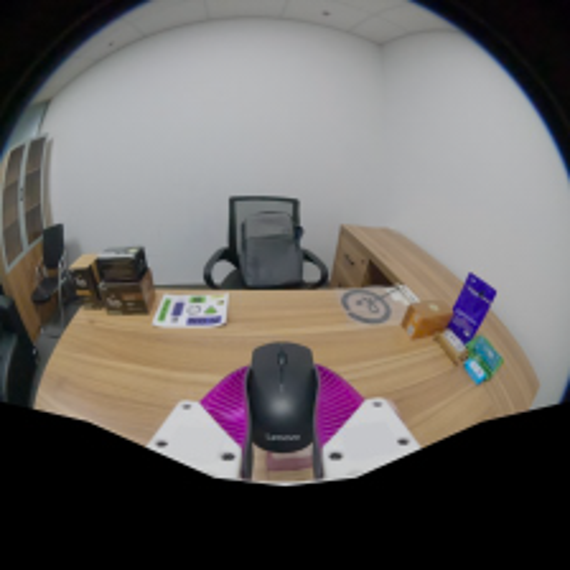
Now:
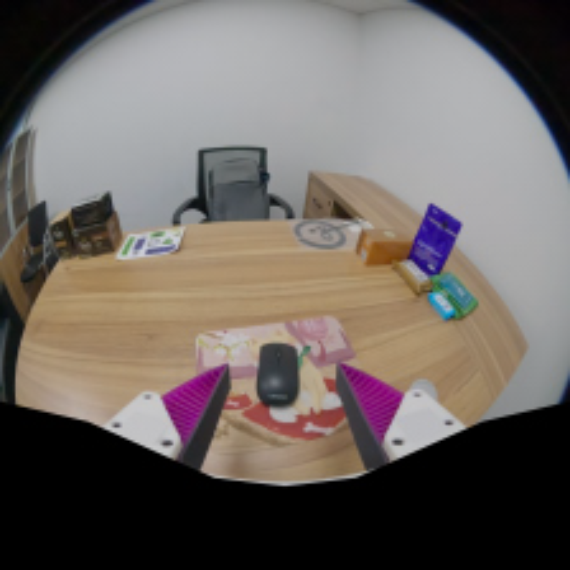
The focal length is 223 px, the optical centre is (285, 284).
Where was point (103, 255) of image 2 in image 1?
[135, 316]
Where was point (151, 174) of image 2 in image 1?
[177, 216]
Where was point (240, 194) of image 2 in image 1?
[274, 250]
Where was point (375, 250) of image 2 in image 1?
[422, 326]
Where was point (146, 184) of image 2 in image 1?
[171, 226]
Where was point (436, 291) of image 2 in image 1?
[471, 358]
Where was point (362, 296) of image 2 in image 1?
[411, 374]
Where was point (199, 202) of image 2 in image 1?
[230, 253]
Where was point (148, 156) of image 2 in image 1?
[175, 196]
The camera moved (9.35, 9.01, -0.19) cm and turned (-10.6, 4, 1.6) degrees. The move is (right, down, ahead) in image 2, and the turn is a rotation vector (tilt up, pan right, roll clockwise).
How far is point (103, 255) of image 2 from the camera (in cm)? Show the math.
Match in image 1: (135, 316)
Lens distortion: too large to triangulate
Depth by eye ≈ 47.7 cm
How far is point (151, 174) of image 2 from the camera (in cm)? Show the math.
Match in image 1: (177, 216)
Lens distortion: too large to triangulate
Depth by eye ≈ 132.8 cm
